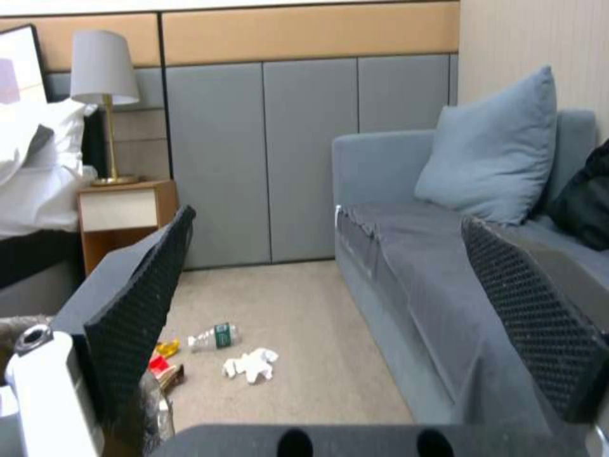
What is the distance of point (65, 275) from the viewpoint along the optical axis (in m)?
1.414

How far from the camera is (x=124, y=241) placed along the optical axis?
67.44 inches

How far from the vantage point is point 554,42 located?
3.529ft

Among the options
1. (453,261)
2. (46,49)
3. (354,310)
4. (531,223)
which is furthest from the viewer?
(46,49)

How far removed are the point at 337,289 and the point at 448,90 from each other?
3.651 feet

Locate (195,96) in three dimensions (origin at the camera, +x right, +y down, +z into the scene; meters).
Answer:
(-0.609, -0.538, 1.688)

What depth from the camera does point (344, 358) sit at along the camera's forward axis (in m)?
0.929

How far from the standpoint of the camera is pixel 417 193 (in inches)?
55.25

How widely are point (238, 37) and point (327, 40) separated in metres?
0.479

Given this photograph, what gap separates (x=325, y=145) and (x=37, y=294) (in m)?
1.417

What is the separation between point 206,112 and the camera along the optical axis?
1.705 m

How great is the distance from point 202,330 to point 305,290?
478 millimetres

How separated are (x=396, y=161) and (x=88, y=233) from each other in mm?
1531

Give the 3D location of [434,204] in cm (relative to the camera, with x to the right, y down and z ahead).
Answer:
(52.6, -7.2, 127.8)

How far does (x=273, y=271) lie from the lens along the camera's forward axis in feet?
5.566

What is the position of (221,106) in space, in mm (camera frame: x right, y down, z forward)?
(-469, -499, 1708)

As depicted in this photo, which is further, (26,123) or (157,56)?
(157,56)

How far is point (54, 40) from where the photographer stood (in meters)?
1.611

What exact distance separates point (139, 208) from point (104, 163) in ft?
1.469

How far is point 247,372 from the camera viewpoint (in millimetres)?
876

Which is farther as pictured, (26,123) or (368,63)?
(368,63)

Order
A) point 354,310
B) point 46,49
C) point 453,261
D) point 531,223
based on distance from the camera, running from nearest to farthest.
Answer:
1. point 453,261
2. point 531,223
3. point 354,310
4. point 46,49

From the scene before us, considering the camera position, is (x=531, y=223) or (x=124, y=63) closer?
(x=531, y=223)
